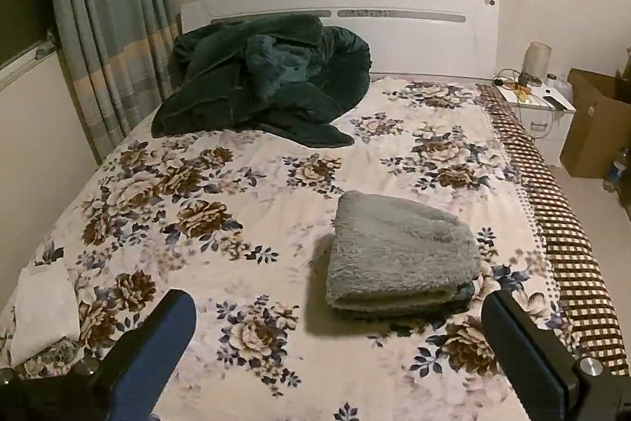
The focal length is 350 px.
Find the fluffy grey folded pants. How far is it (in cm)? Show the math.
Location: (399, 253)
Edge pixels: (329, 249), (480, 274)
Apparent size = √((480 − 329)² + (274 − 249)²) = 153 px
Real size ≈ 32.6 cm
Depth = focal length × real size ÷ apparent size = 350 × 32.6 ÷ 153 = 74.6 cm
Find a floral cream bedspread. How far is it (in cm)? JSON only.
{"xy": [198, 202], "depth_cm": 110.8}
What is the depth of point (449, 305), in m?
0.789
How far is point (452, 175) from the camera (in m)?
1.199
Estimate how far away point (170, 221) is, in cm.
104.5
